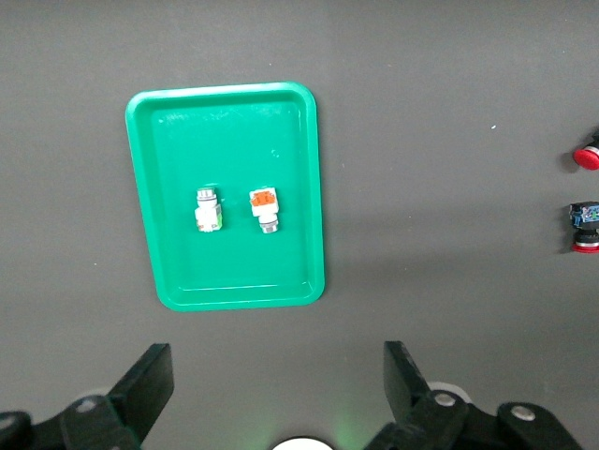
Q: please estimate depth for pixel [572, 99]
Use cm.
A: 51.9
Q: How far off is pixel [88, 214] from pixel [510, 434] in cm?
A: 61.2
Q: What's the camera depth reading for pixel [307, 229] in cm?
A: 55.5
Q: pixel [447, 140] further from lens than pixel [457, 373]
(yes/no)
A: no
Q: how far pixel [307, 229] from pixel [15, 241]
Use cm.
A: 46.4
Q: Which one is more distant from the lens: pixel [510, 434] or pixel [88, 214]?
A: pixel [88, 214]
